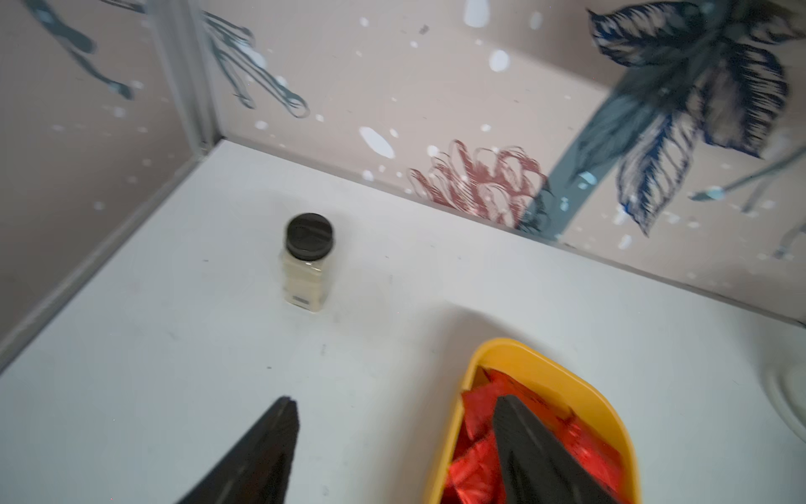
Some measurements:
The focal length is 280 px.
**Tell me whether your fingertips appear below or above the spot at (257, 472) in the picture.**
above

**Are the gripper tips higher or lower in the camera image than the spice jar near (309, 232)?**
lower

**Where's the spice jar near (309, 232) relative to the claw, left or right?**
left

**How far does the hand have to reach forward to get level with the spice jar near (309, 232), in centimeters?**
16.7

